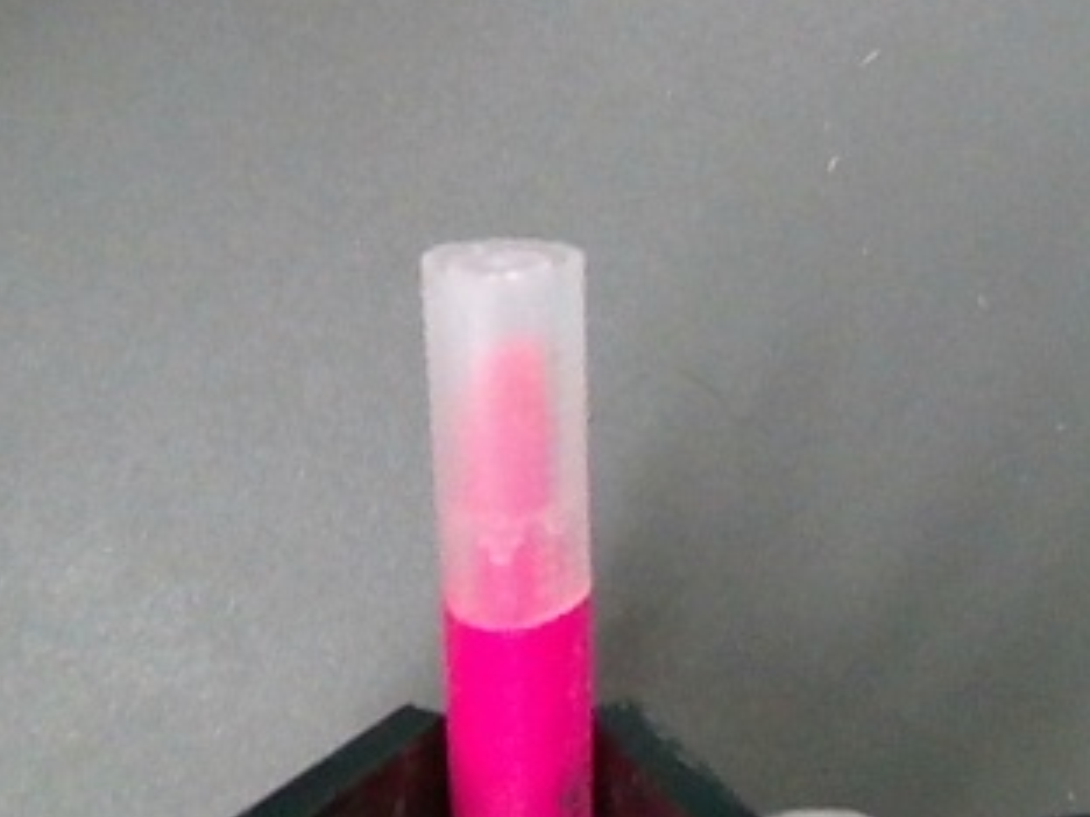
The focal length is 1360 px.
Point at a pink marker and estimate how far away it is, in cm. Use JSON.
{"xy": [504, 302], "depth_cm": 12.5}
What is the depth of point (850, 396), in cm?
28.6
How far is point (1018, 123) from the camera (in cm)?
30.5
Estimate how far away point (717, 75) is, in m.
0.299
